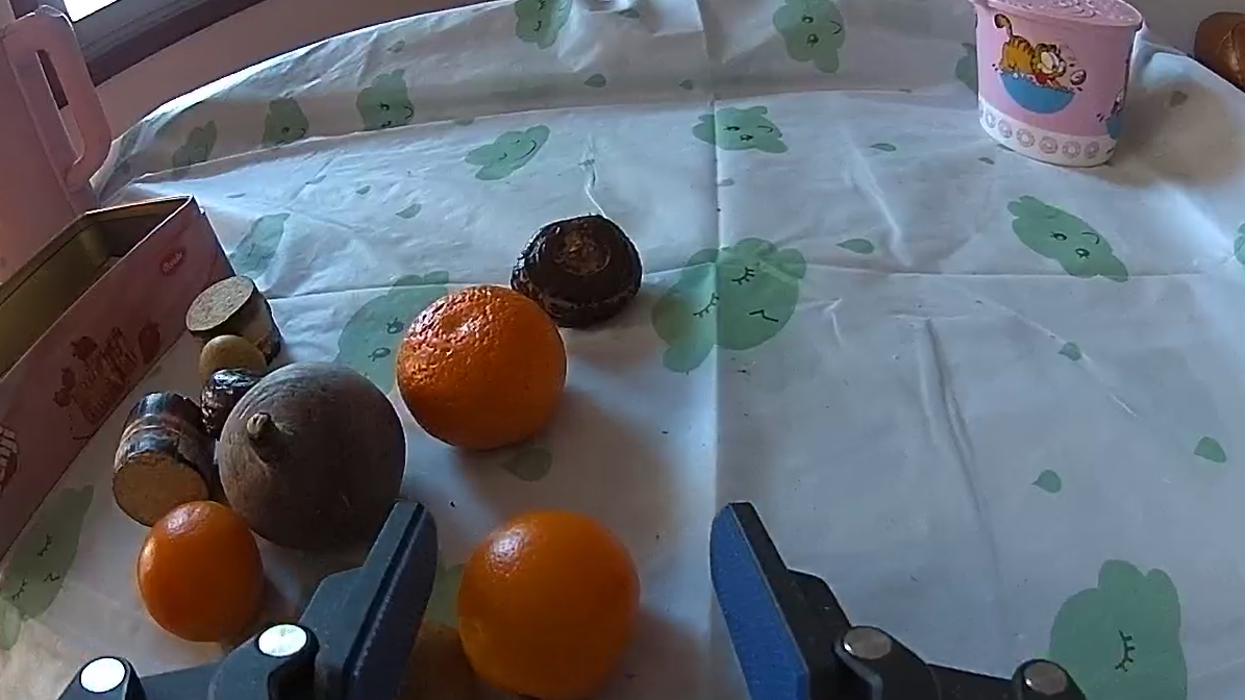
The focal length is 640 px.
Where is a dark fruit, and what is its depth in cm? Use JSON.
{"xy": [581, 270], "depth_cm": 20.4}
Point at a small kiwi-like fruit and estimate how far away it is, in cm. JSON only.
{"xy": [437, 689], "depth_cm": 10.8}
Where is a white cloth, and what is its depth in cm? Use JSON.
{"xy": [969, 434], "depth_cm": 14.7}
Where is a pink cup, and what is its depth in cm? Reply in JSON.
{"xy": [1056, 44], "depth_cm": 20.7}
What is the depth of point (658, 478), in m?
0.158
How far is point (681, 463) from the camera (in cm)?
16.0
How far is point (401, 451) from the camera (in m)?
0.156
